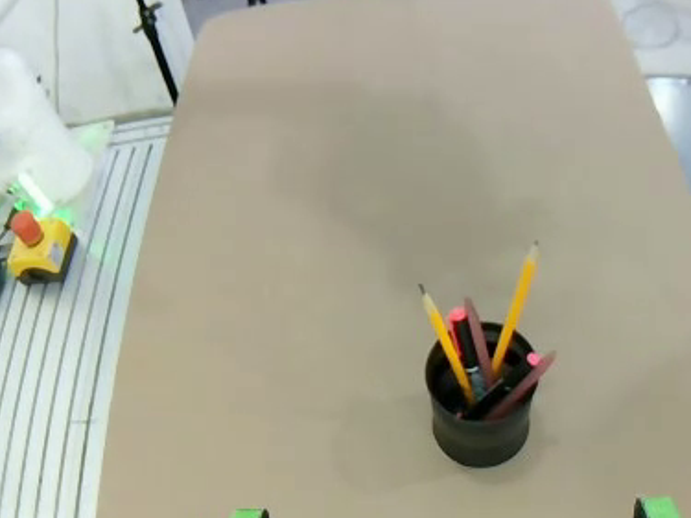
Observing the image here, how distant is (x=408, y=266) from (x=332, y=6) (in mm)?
494

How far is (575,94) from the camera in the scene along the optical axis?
761mm

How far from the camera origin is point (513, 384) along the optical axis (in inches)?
18.13

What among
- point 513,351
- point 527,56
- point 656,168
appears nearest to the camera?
point 513,351

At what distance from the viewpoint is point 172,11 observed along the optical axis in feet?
6.784

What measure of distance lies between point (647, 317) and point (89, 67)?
6.440 ft

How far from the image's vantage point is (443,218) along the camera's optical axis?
0.678m

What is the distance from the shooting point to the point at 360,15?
0.924 metres

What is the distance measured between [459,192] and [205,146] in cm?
31.8

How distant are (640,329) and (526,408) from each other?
0.181 meters

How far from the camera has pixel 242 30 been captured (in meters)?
0.949

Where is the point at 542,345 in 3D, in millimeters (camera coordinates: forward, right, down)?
(574, 175, 76)

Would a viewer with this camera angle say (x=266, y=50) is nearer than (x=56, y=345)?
No

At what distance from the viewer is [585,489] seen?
490 millimetres

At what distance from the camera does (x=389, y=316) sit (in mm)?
621

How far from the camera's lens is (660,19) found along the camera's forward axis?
2.311 metres

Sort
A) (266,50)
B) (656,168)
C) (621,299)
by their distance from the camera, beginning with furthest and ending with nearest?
1. (266,50)
2. (656,168)
3. (621,299)

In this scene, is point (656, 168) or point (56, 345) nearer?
point (656, 168)

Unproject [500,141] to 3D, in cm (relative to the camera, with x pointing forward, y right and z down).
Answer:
(73.2, 17.0, -13.5)

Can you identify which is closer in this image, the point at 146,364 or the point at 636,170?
the point at 146,364

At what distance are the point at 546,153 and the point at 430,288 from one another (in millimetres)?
217

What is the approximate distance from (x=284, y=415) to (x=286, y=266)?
0.533ft

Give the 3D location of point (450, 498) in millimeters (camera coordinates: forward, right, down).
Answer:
(509, 82, 192)
